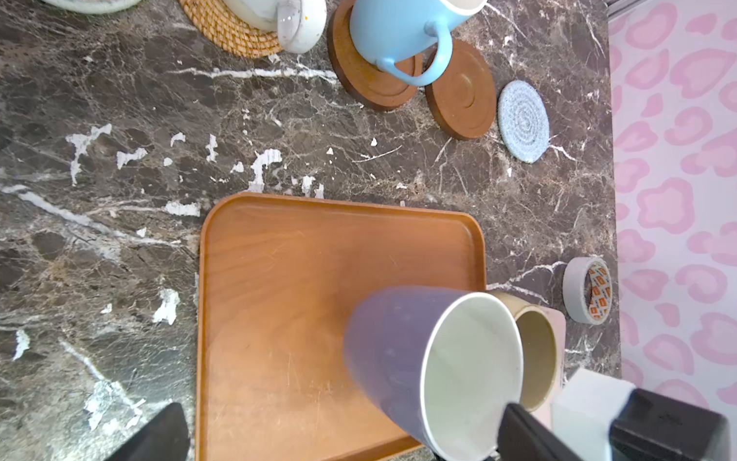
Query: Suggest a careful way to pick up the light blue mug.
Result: Grip it gently by its handle.
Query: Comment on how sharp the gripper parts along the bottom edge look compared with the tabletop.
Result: They're blurrier than the tabletop.
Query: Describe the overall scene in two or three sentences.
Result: A dark, marbled surface with pale veins and white patches holds an orange-brown tray, several cups and some round coasters. A lavender cup is near the lower middle, over the tray, with a beige cup beside it, while a light blue mug is at the top. A pink heart-patterned surface runs along the right side.
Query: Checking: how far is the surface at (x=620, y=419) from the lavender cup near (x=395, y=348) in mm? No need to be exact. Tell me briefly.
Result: Approximately 98 millimeters.
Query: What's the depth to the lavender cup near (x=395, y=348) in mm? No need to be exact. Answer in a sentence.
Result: It's 188 millimeters away.
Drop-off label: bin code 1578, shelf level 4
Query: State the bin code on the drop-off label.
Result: 1578
